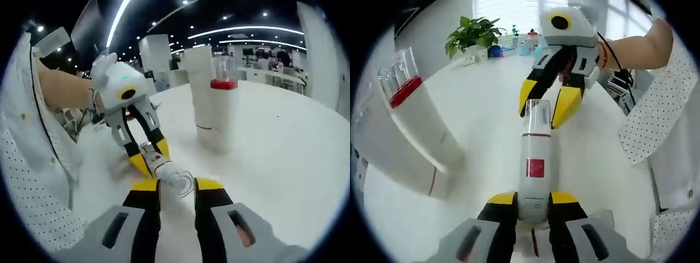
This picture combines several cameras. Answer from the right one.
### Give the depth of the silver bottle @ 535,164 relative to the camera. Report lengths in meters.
0.100 m.

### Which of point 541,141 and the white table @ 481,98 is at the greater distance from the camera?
The white table @ 481,98.

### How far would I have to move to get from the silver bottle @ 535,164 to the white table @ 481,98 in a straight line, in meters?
0.217 m.

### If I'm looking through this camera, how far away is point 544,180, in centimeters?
9.7 cm.

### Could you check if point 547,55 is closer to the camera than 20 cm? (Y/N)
Y.

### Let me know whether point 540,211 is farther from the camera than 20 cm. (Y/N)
N.

